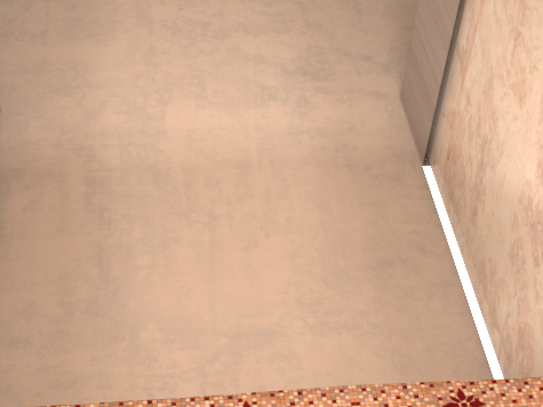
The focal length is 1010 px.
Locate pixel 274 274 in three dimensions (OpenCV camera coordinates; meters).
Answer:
(0.03, 0.60, 8.43)

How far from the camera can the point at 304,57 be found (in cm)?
1084

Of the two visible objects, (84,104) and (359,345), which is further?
(84,104)

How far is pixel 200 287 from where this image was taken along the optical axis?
8.26m

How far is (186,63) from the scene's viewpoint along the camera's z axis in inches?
419

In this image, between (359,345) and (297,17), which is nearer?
(359,345)

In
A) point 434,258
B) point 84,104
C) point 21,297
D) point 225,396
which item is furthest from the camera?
point 84,104

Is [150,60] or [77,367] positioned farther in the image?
[150,60]

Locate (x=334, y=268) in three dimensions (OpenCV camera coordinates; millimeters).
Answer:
(531, 545, 8536)

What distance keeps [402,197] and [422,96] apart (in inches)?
39.1

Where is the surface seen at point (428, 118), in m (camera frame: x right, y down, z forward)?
(1.42, -0.75, 9.43)

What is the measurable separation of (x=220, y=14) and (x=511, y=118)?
4632mm

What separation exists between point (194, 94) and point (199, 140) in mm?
714

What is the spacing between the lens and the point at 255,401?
371 cm

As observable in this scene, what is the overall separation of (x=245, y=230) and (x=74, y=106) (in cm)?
234

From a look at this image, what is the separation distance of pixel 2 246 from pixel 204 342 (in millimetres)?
1989

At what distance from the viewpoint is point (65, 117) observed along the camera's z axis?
985 centimetres

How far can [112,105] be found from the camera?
10.0 meters

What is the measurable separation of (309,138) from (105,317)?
2.93 meters

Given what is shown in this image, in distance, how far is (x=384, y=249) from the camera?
874cm

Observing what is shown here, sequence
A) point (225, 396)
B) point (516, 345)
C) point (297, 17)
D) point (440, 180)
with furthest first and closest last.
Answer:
point (297, 17) → point (440, 180) → point (516, 345) → point (225, 396)

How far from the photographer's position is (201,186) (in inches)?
363

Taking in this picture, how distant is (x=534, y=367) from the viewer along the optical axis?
7130 mm
